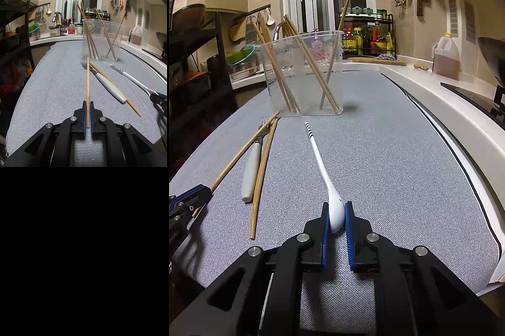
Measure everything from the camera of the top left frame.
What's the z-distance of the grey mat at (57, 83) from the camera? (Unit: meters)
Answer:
0.174 m
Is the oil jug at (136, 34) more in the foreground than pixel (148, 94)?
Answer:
no
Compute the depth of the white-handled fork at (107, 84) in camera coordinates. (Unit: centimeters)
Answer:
16.2 cm
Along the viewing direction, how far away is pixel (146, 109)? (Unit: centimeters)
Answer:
11.4 cm
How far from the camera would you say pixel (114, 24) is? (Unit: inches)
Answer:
7.8 in
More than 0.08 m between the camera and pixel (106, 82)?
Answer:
yes
